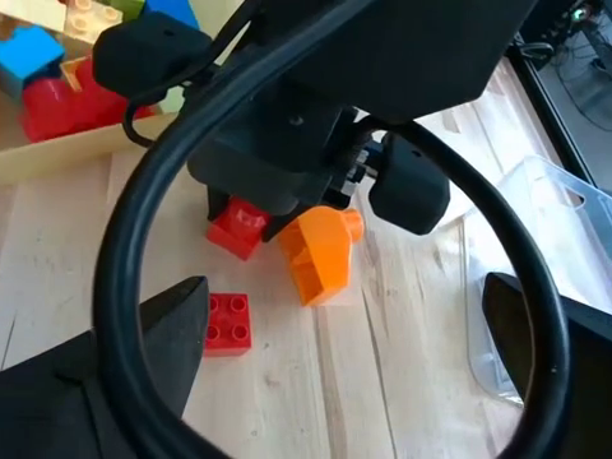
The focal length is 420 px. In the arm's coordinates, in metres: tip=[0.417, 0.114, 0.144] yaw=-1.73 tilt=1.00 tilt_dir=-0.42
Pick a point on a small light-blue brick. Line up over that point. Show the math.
Small light-blue brick: pixel (23, 56)
Going straight down, the gripper lands at: (231, 405)
Gap right in the image ≈ -0.147 m
Gap up in the image ≈ 0.160 m
Image right, in the arm's axes = (cos(yaw), sin(yaw)) = (cos(-1.73), sin(-1.73)) = (-0.159, -0.987)
Image up, in the arm's axes = (-sin(yaw), cos(yaw)) = (0.987, -0.159)
Move = gap right × image right + gap up × image up = -0.147 × (-0.159, -0.987) + 0.160 × (0.987, -0.159) = (0.181, 0.120) m
New position = tip + move = (0.417, 0.114) + (0.181, 0.120) = (0.598, 0.234) m
Distance to move = √(0.181² + 0.120²) = 0.217 m
Lined up already (within 0.02 m)? 0.217 ≥ 0.02, so no
